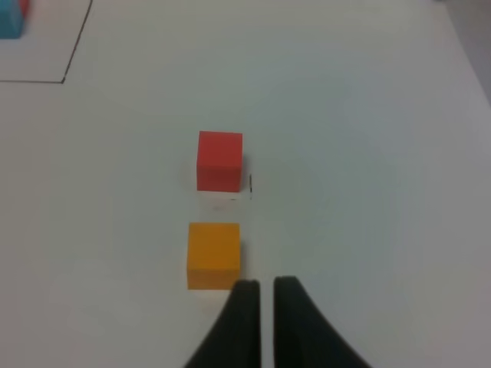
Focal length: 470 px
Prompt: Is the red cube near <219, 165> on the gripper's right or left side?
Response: Left

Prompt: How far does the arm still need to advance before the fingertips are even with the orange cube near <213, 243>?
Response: Around 21.6 cm

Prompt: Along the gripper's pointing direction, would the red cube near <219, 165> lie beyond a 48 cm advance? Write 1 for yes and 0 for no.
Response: 0

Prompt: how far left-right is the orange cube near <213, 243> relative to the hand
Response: Left 2.2 cm

